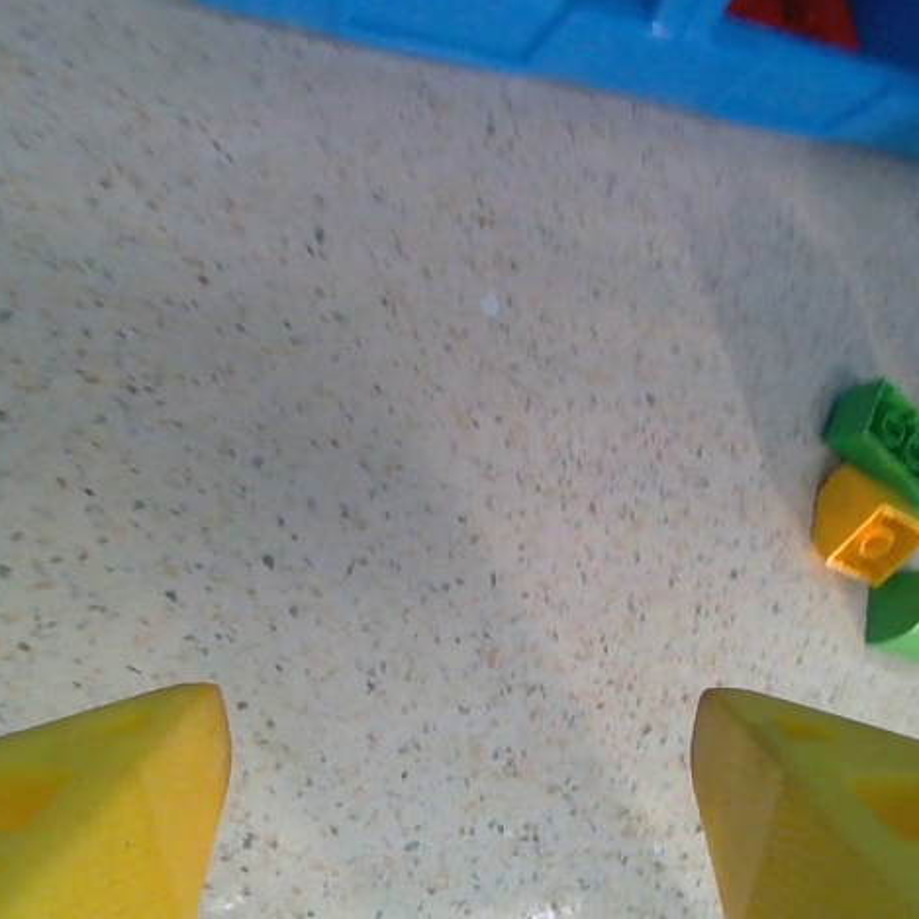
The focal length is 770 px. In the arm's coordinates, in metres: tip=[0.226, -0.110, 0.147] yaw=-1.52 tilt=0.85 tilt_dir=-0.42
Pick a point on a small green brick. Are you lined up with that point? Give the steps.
Small green brick: at (876, 430)
Where the gripper would land if lowered vertically: (237, 682)
Error right in the picture: about 0.247 m
Error up in the picture: about 0.099 m
Picture right, in the arm's axes = (cos(yaw), sin(yaw)) = (cos(-1.52), sin(-1.52)) = (0.051, -0.999)
Picture up, in the arm's axes = (-sin(yaw), cos(yaw)) = (0.999, 0.051)
Move = error right * picture right + error up * picture up = 0.247 * (0.051, -0.999) + 0.099 * (0.999, 0.051) = (0.111, -0.242) m
Goal = tip + move = (0.226, -0.110) + (0.111, -0.242) = (0.337, -0.352) m
Distance to move = sqrt(0.111^2 + (-0.242)^2) = 0.266 m
Lined up (within 0.02 m)? 0.266 >= 0.02, so no
